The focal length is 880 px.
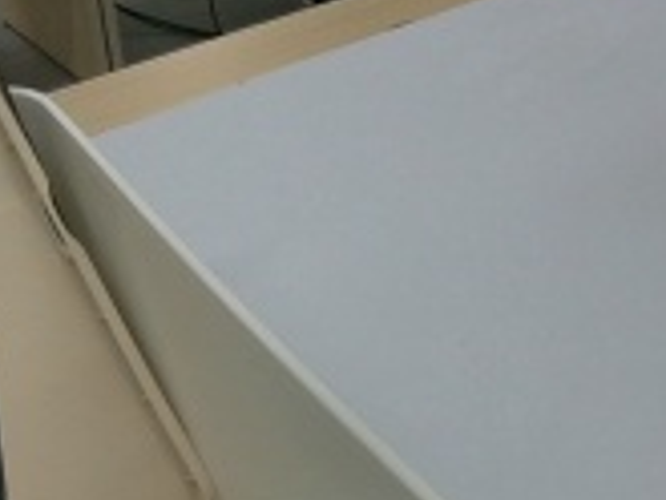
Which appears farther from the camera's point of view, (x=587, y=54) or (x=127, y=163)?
(x=587, y=54)

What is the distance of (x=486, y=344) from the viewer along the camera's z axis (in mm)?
313

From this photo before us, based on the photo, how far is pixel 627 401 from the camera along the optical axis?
11.45 inches

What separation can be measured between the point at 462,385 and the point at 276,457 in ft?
0.388

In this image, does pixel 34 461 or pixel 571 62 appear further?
pixel 571 62

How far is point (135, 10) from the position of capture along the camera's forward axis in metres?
2.161

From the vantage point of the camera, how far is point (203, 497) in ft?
0.796

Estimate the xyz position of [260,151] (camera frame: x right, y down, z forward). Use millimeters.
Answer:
(-35, -46, 420)

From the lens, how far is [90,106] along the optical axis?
0.499 m

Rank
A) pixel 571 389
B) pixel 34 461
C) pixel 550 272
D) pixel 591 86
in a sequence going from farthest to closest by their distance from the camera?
pixel 591 86 → pixel 550 272 → pixel 571 389 → pixel 34 461

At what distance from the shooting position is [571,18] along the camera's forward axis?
1.777 ft

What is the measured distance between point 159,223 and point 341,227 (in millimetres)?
170

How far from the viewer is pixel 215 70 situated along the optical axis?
1.749 ft

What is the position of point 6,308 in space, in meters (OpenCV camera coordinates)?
(-0.093, 0.017, 0.246)

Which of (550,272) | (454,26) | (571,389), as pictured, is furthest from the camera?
(454,26)

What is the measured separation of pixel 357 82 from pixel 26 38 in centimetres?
182.2

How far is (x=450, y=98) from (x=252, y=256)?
0.532 ft

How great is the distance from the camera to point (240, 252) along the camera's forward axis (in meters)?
0.356

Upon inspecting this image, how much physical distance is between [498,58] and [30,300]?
0.329 m

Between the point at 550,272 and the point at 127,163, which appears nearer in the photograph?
the point at 550,272

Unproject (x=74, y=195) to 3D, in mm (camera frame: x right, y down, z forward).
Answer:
(-74, -15, 251)

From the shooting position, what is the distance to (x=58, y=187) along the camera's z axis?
260 mm

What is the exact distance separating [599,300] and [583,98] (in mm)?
162
